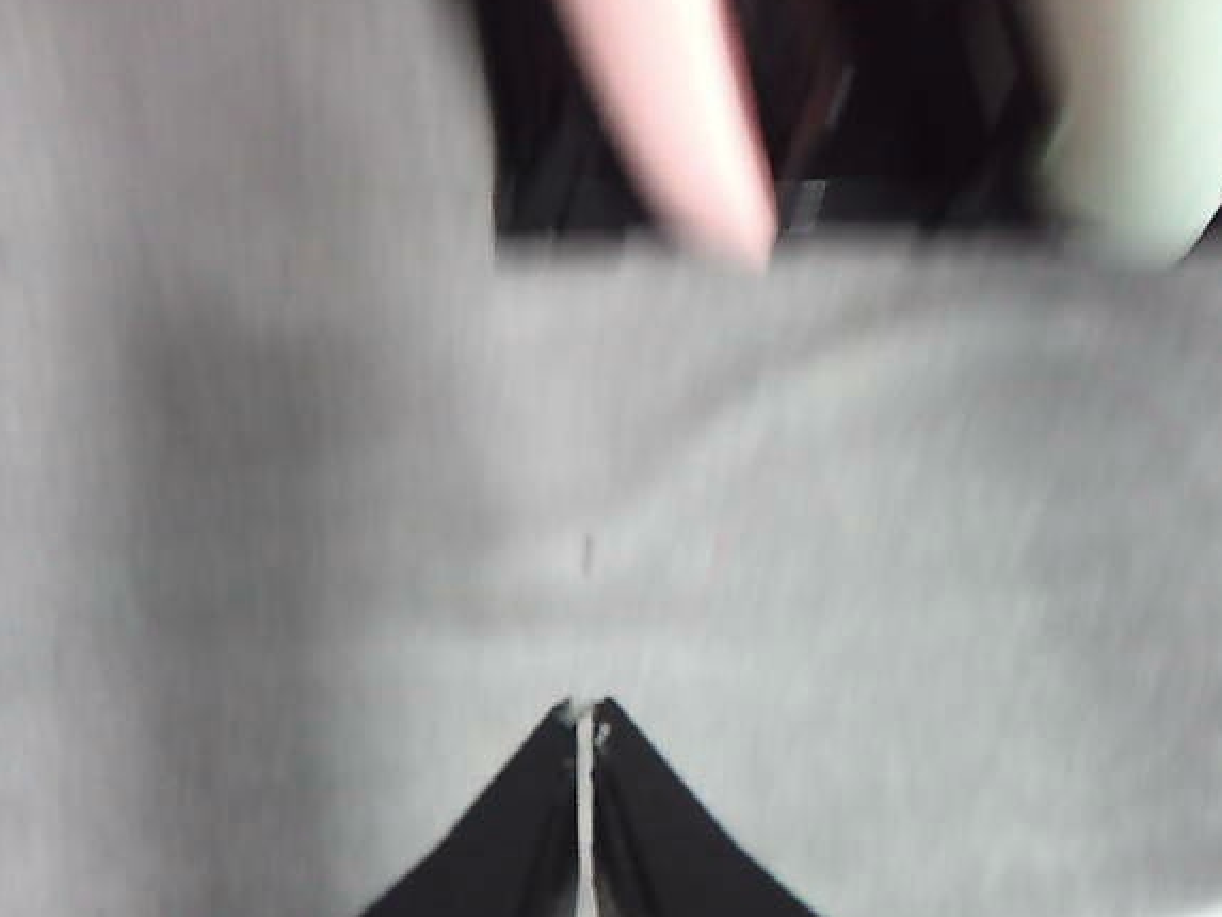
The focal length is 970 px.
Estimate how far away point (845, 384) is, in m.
0.336
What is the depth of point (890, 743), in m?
0.310
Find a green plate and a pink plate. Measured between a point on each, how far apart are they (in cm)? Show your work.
Green plate: at (1146, 116), depth ≈ 24.7 cm
Pink plate: at (666, 105), depth ≈ 21.2 cm
Gap in the image plane ≈ 12.5 cm
Depth gap = 24.7 - 21.2 = 3.5 cm
Straight-line distance = √(gap in the image plane² + depth gap²) = √(12.5² + 3.5²) = 13.0 cm
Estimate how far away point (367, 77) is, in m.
0.309
